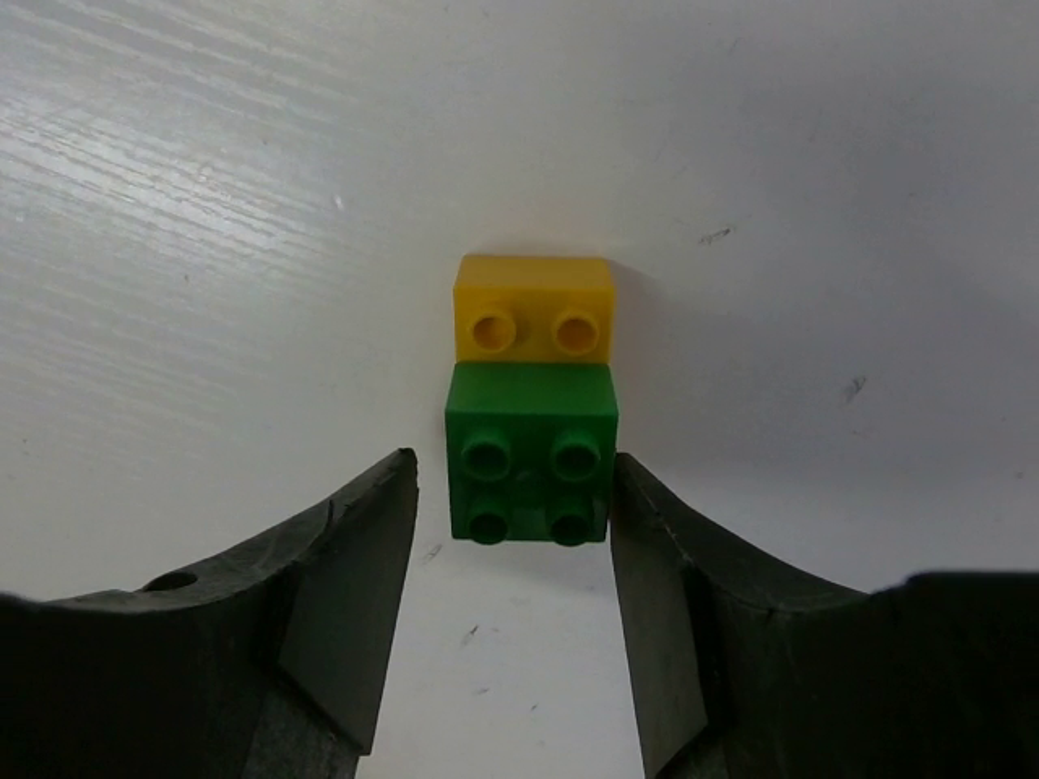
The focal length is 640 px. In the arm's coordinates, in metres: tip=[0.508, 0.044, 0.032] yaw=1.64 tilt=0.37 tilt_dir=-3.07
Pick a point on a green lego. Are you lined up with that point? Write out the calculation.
Green lego: at (534, 453)
Where the gripper would land: (509, 464)
Gap right in the image ≈ 0.005 m
Gap up in the image ≈ 0.020 m
Image right, in the arm's axes = (cos(yaw), sin(yaw)) = (cos(1.64), sin(1.64)) = (-0.069, 0.998)
Image up, in the arm's axes = (-sin(yaw), cos(yaw)) = (-0.998, -0.069)
Move = gap right × image right + gap up × image up = 0.005 × (-0.069, 0.998) + 0.020 × (-0.998, -0.069) = (-0.020, 0.004) m
New position = tip + move = (0.508, 0.044) + (-0.020, 0.004) = (0.488, 0.048) m
Length of the move = √((-0.020)² + 0.004²) = 0.02040 m
Lined up (within 0.02 m)? 0.02040 ≥ 0.02, so no
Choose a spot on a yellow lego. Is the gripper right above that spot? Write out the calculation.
Yellow lego: at (534, 310)
Where the gripper would land: (509, 464)
Gap right in the image ≈ 0.006 m
Gap up in the image ≈ 0.042 m
Image right, in the arm's axes = (cos(yaw), sin(yaw)) = (cos(1.64), sin(1.64)) = (-0.069, 0.998)
Image up, in the arm's axes = (-sin(yaw), cos(yaw)) = (-0.998, -0.069)
Move = gap right × image right + gap up × image up = 0.006 × (-0.069, 0.998) + 0.042 × (-0.998, -0.069) = (-0.042, 0.003) m
New position = tip + move = (0.508, 0.044) + (-0.042, 0.003) = (0.466, 0.047) m
Length of the move = √((-0.042)² + 0.003²) = 0.042 m
Lined up (within 0.02 m)? 0.042 ≥ 0.02, so no
